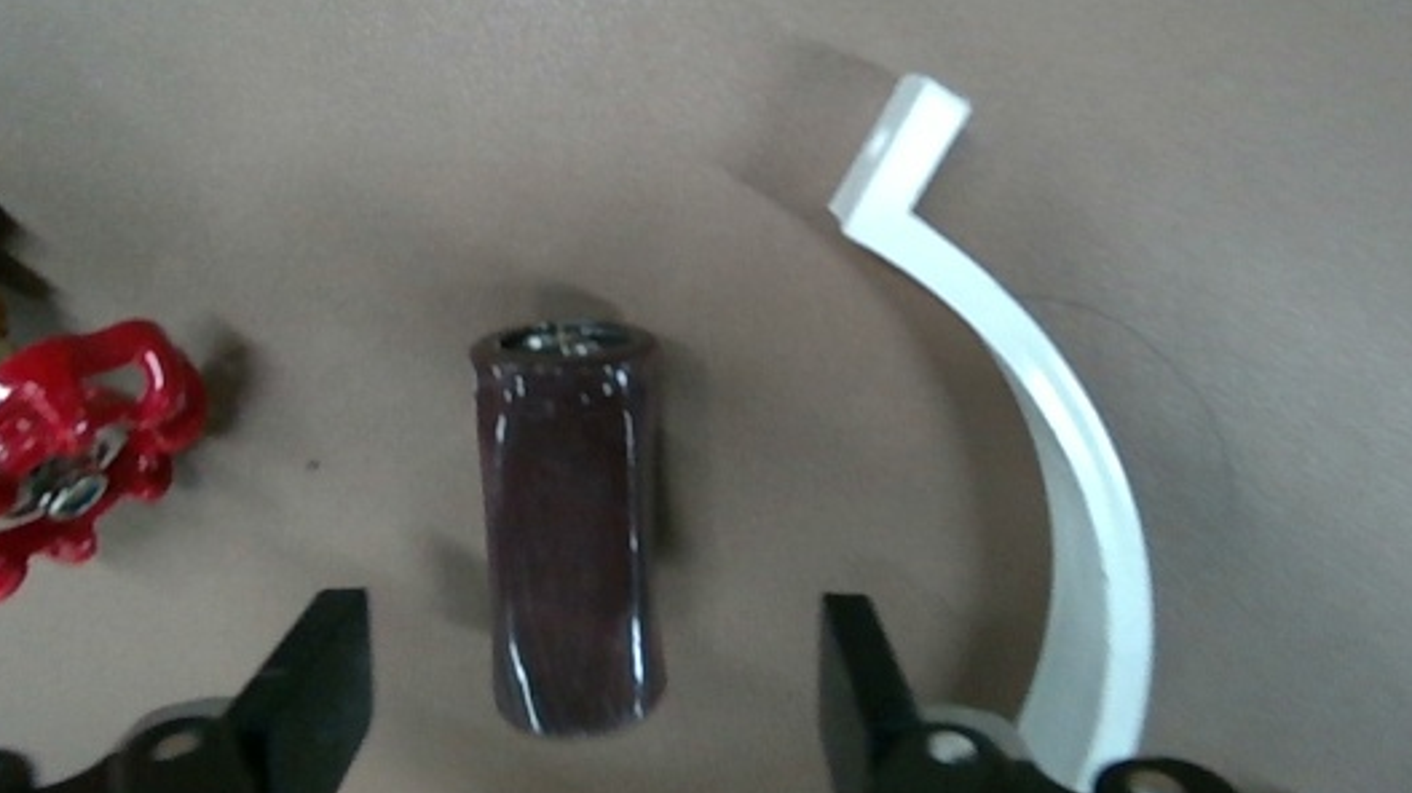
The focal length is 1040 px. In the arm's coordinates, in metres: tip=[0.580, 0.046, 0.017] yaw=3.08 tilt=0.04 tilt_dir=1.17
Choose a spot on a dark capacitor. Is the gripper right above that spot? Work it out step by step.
Dark capacitor: at (569, 523)
Spot straight below the gripper: (591, 671)
Gap right in the picture ≈ -0.003 m
Gap up in the picture ≈ 0.027 m
Picture right, in the arm's axes = (cos(yaw), sin(yaw)) = (cos(3.08), sin(3.08)) = (-0.998, 0.062)
Picture up, in the arm's axes = (-sin(yaw), cos(yaw)) = (-0.062, -0.998)
Move = gap right × picture right + gap up × picture up = -0.003 × (-0.998, 0.062) + 0.027 × (-0.062, -0.998) = (0.001, -0.027) m
New position = tip + move = (0.580, 0.046) + (0.001, -0.027) = (0.581, 0.019) m
Distance to move = √(0.001² + (-0.027)²) = 0.027 m
Lined up (within 0.02 m)? 0.027 ≥ 0.02, so no
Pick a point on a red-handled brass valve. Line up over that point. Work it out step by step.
Red-handled brass valve: at (20, 470)
Spot straight below the gripper: (591, 671)
Gap right in the picture ≈ -0.078 m
Gap up in the picture ≈ 0.040 m
Picture right, in the arm's axes = (cos(yaw), sin(yaw)) = (cos(3.08), sin(3.08)) = (-0.998, 0.062)
Picture up, in the arm's axes = (-sin(yaw), cos(yaw)) = (-0.062, -0.998)
Move = gap right × picture right + gap up × picture up = -0.078 × (-0.998, 0.062) + 0.040 × (-0.062, -0.998) = (0.075, -0.045) m
New position = tip + move = (0.580, 0.046) + (0.075, -0.045) = (0.655, 0.001) m
Distance to move = √(0.075² + (-0.045)²) = 0.087 m
Already lined up (within 0.02 m)? 0.087 ≥ 0.02, so no
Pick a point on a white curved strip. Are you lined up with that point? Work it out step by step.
White curved strip: at (1051, 429)
Spot straight below the gripper: (591, 671)
Gap right in the picture ≈ 0.072 m
Gap up in the picture ≈ 0.037 m
Picture right, in the arm's axes = (cos(yaw), sin(yaw)) = (cos(3.08), sin(3.08)) = (-0.998, 0.062)
Picture up, in the arm's axes = (-sin(yaw), cos(yaw)) = (-0.062, -0.998)
Move = gap right × picture right + gap up × picture up = 0.072 × (-0.998, 0.062) + 0.037 × (-0.062, -0.998) = (-0.074, -0.032) m
New position = tip + move = (0.580, 0.046) + (-0.074, -0.032) = (0.506, 0.014) m
Distance to move = √((-0.074)² + (-0.032)²) = 0.081 m
Lined up (within 0.02 m)? 0.081 ≥ 0.02, so no
